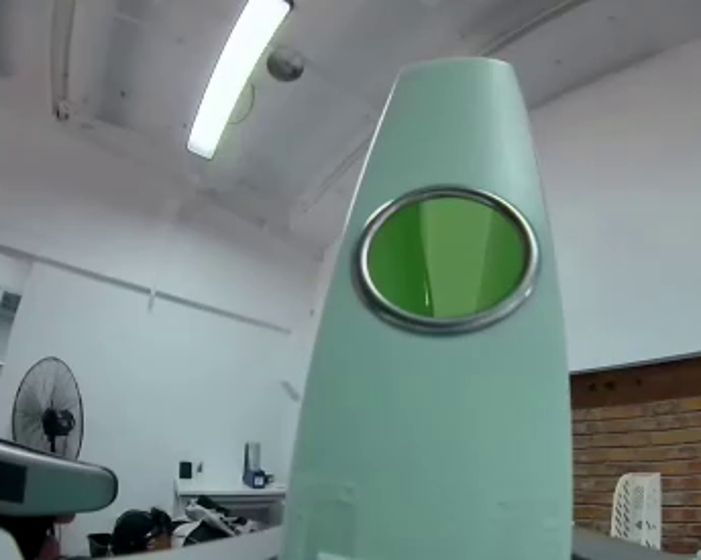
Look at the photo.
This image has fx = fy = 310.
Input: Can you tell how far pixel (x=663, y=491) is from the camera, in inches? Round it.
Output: Approx. 21 in.
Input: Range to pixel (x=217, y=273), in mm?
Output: Approx. 2819 mm.
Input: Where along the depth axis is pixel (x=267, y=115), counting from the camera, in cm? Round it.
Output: Approx. 226 cm.
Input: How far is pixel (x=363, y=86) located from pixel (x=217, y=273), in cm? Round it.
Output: Approx. 190 cm.
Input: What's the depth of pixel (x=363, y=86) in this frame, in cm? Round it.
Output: Approx. 195 cm.
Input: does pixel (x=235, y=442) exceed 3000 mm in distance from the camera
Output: No.
